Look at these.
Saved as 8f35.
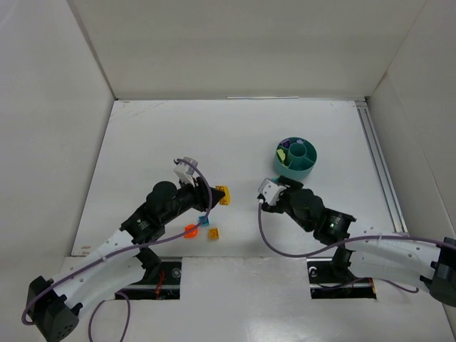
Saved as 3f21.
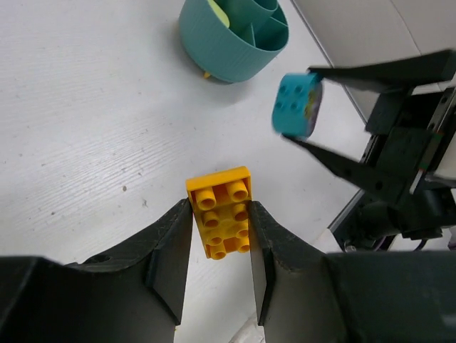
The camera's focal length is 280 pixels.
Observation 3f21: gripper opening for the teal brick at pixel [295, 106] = 44 millimeters
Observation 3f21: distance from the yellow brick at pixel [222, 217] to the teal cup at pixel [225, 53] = 283 millimeters
